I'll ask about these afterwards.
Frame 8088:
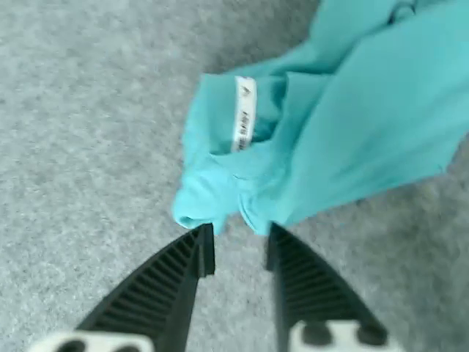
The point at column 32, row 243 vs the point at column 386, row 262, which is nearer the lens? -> point at column 386, row 262
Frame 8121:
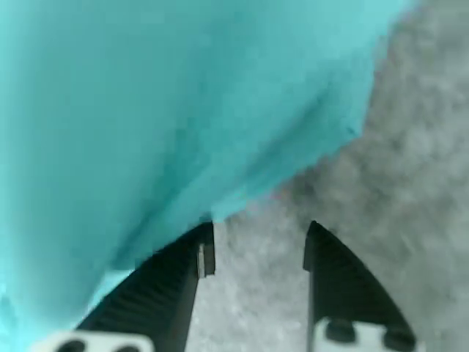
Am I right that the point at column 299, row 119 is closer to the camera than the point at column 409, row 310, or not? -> Yes
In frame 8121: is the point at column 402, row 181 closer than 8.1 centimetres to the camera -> No
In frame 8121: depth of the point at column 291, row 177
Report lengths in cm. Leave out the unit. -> 11.8
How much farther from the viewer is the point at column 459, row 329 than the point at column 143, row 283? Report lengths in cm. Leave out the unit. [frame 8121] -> 5.7
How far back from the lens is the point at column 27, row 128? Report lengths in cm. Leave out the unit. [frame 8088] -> 25.4
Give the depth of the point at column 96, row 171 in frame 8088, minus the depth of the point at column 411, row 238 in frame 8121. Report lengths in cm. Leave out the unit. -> 11.7
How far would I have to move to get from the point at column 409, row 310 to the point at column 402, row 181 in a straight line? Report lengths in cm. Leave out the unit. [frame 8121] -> 6.6
